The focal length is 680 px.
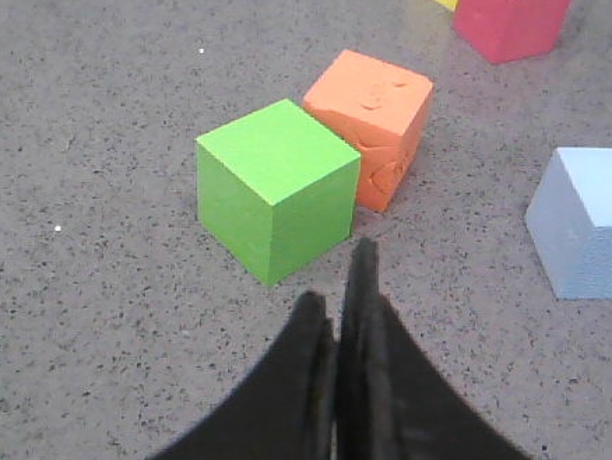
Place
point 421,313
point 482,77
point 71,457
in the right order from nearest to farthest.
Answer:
point 71,457 → point 421,313 → point 482,77

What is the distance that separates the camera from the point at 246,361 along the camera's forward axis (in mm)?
327

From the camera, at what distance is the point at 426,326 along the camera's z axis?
0.348 metres

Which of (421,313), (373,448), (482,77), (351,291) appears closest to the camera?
(373,448)

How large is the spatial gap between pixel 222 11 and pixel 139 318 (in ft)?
0.965

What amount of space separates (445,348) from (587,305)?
88 mm

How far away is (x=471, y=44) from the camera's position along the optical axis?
0.533 meters

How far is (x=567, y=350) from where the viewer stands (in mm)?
344

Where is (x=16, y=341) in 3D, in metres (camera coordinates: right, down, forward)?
(-0.131, 0.050, 0.328)

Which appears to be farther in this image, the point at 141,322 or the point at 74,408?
the point at 141,322

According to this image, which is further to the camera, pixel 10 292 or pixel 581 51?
pixel 581 51

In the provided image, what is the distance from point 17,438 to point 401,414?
26.1 centimetres

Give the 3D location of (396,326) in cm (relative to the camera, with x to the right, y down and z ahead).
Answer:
(1.4, 1.5, 10.5)

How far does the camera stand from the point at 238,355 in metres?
0.329

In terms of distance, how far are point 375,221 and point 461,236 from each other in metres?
0.051

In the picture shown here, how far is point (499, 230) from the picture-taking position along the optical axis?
399 millimetres

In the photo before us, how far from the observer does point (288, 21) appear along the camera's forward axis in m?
0.538

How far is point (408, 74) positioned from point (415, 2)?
21.7 centimetres

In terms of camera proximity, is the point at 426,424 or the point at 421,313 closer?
the point at 426,424

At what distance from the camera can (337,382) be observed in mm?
114

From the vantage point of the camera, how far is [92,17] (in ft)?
1.705

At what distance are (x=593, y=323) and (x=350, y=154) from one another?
157 millimetres

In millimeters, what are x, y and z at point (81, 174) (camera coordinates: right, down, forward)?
(-129, -33, 404)
